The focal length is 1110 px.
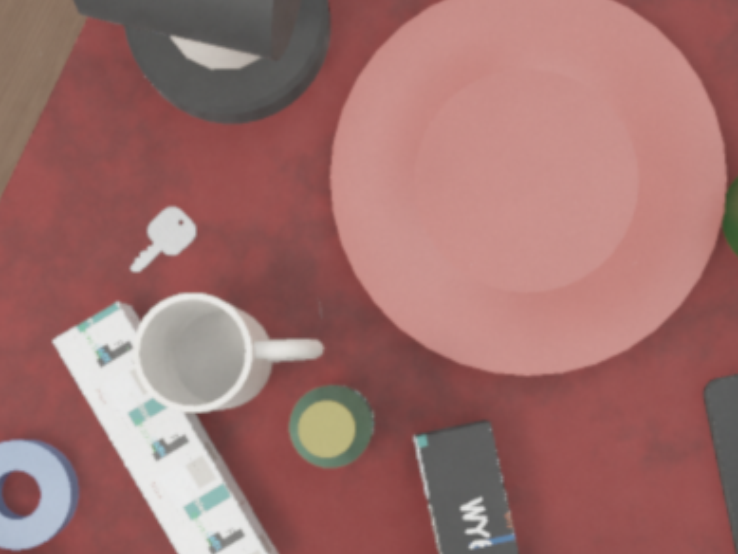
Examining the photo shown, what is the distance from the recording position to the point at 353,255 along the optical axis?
28.25 inches

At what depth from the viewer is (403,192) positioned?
2.390 ft

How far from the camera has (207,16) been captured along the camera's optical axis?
58.5 cm

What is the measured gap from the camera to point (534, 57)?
736 millimetres

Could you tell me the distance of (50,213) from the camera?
0.738 m

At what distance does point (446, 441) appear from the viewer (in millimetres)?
678

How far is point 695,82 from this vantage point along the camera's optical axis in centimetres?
72.4

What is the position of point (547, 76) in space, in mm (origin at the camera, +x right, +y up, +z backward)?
(116, 129, -736)

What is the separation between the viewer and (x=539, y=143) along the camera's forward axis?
0.732 metres

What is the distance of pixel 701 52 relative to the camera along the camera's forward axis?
740 mm
